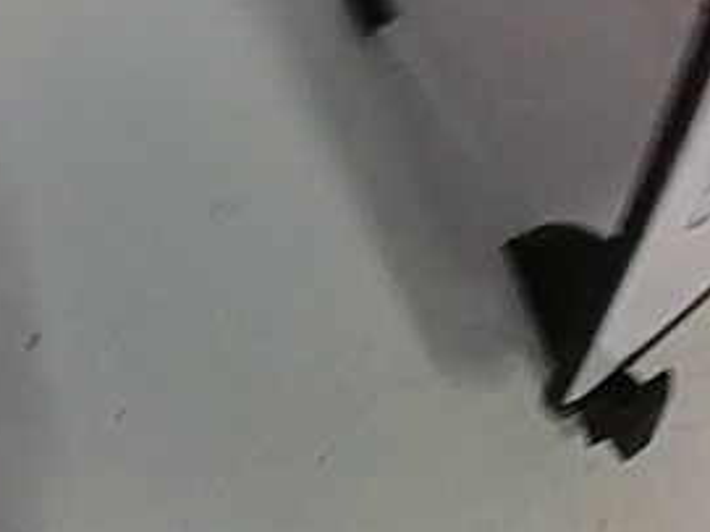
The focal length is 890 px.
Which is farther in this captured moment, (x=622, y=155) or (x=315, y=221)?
(x=622, y=155)

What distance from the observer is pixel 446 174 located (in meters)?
0.278

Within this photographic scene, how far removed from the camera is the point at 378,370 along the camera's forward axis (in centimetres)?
25.3

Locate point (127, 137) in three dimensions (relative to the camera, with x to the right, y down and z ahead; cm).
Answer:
(-6.1, -3.5, 23.4)

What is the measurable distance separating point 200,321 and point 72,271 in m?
0.036

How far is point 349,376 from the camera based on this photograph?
24.8 centimetres

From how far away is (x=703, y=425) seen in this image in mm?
307

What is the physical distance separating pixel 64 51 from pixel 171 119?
36mm

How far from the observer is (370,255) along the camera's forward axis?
260 mm

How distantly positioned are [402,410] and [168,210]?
87mm

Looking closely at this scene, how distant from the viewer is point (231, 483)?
0.227 meters

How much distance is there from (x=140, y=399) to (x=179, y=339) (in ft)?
0.063

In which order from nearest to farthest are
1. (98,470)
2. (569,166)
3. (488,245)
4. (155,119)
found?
(98,470) → (155,119) → (488,245) → (569,166)

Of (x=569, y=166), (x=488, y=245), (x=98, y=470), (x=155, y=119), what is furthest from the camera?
(x=569, y=166)

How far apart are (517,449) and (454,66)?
0.124m

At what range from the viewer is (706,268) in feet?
0.803

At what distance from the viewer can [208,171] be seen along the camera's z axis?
0.796 ft

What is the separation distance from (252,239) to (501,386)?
89 millimetres

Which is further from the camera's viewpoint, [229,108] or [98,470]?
[229,108]

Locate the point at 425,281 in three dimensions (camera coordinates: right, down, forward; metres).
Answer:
(0.021, 0.005, 0.266)

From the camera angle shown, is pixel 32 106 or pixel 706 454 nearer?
pixel 32 106

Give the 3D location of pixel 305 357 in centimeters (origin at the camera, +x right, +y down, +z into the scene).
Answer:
(-1.4, 2.5, 24.4)

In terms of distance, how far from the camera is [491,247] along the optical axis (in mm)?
280
